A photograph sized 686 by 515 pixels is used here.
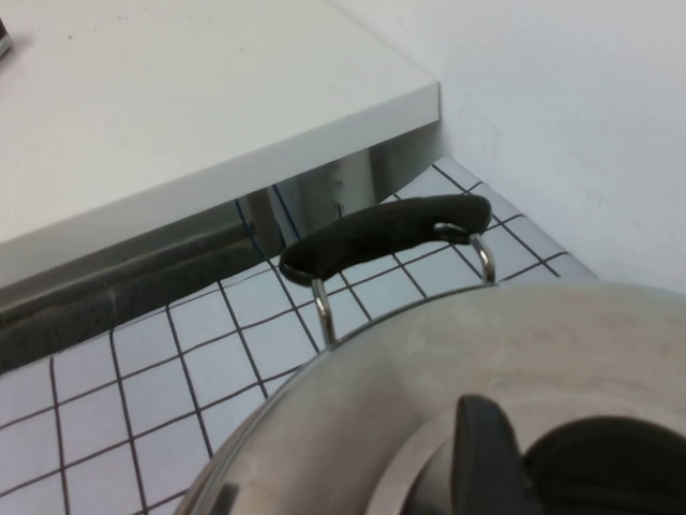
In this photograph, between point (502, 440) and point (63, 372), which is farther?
point (63, 372)

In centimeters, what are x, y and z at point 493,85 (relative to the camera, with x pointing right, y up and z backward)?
(11.7, 13.2, -47.7)

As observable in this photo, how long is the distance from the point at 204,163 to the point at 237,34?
19.9 centimetres

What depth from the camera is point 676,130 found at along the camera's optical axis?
13.73 inches

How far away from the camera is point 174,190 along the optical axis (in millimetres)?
458

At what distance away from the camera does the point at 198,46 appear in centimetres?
59.6

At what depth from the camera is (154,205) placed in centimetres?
45.7

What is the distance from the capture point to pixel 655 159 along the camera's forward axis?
0.371 meters

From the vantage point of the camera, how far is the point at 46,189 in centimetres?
45.8

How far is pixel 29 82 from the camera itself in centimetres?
57.7

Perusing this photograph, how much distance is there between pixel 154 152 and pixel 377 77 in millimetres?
190

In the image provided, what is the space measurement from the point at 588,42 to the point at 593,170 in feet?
0.271

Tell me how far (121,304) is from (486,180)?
98.7cm

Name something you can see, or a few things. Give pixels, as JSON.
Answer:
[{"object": "knob", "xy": [607, 466]}]

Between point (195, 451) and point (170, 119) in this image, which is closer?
point (195, 451)

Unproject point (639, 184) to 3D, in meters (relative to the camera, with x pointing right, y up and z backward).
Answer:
(0.183, 0.048, -0.389)

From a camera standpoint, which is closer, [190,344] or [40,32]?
[190,344]

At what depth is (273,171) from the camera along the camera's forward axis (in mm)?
491
